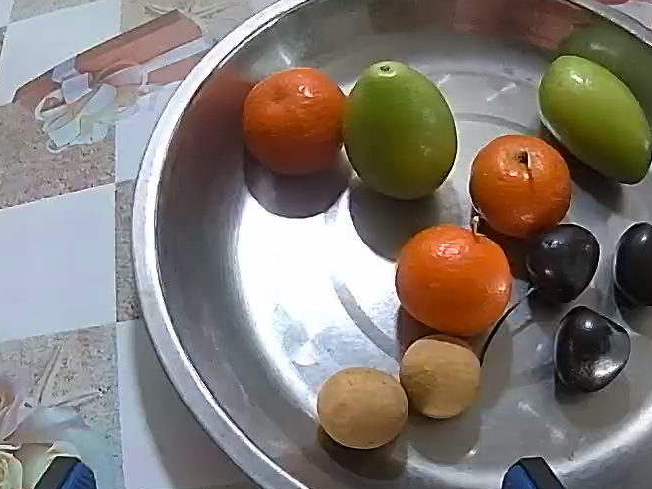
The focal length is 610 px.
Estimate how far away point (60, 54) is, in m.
0.264
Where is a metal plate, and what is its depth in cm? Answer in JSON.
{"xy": [266, 290], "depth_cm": 20.7}
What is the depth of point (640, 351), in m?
0.187
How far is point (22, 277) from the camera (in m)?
0.219
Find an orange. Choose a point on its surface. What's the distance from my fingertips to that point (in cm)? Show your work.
Where the fingertips would meet: at (299, 471), depth ≈ 12.9 cm
Orange: at (454, 281), depth ≈ 17.1 cm
Forward = object depth - fingertip depth = 17.1 - 12.9 = 4.2 cm
Right of the fingertips ≈ 4.5 cm
Down from the fingertips ≈ -4.3 cm
Total distance = √(forward² + right² + down²) = √(4.2² + 4.5² + (-4.3)²) = 7.5 cm
